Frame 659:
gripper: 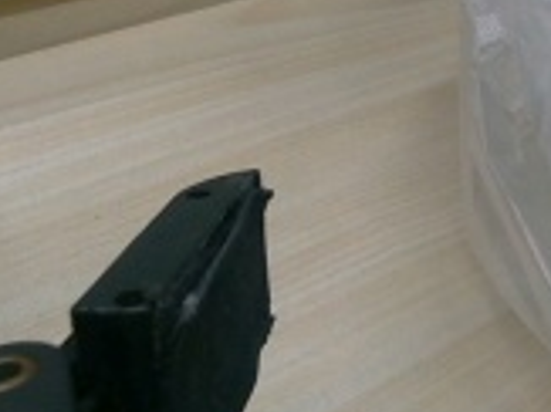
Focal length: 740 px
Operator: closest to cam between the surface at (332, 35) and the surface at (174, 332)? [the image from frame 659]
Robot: The surface at (174, 332), by the look of it.
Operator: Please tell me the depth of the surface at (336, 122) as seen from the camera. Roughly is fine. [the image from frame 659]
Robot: Roughly 23 centimeters.
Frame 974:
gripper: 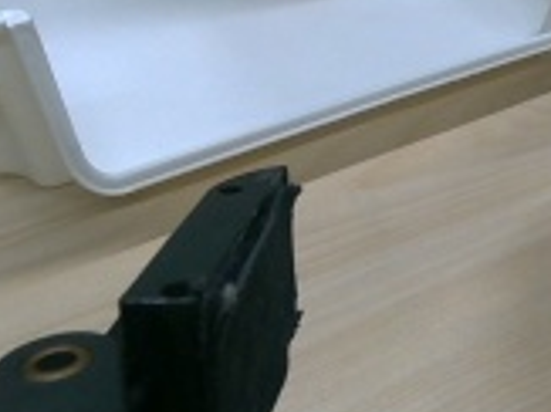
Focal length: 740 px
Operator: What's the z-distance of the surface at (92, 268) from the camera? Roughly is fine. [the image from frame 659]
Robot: It's about 20 centimeters away.
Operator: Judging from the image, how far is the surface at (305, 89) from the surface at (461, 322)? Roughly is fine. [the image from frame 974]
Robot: Straight line: 13 centimeters.
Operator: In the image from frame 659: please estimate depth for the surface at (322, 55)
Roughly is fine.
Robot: Its depth is about 25 centimeters.
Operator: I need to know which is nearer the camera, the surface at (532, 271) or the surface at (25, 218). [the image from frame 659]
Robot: The surface at (532, 271) sits closer.
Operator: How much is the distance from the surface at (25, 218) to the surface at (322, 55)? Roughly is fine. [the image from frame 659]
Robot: Straight line: 11 centimeters.
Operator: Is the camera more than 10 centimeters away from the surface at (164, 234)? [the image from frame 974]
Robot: yes
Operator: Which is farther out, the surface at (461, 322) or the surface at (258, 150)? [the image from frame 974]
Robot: the surface at (258, 150)
